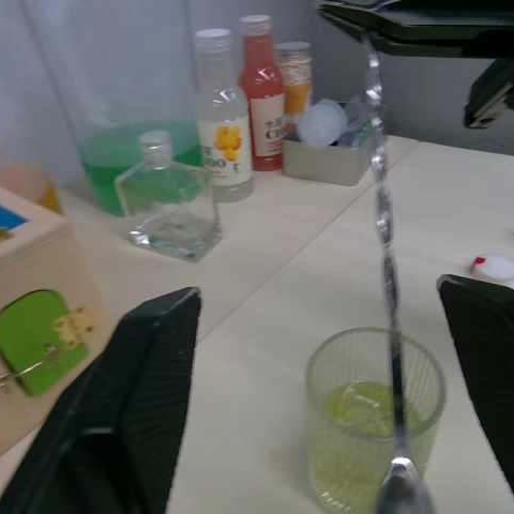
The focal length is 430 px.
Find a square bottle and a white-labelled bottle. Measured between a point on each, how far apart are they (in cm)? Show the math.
Square bottle: pixel (169, 197), depth ≈ 41.0 cm
White-labelled bottle: pixel (222, 119), depth ≈ 48.8 cm
Gap across the image ≈ 10.9 cm
Depth gap = 48.8 − 41.0 = 7.8 cm
Distance = √(gap across the image² + depth gap²) = √(10.9² + 7.8²) = 13.4 cm
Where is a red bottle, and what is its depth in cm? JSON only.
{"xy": [259, 90], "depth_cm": 55.1}
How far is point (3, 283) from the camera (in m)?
0.256
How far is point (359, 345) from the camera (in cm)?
23.7
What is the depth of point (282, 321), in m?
0.371
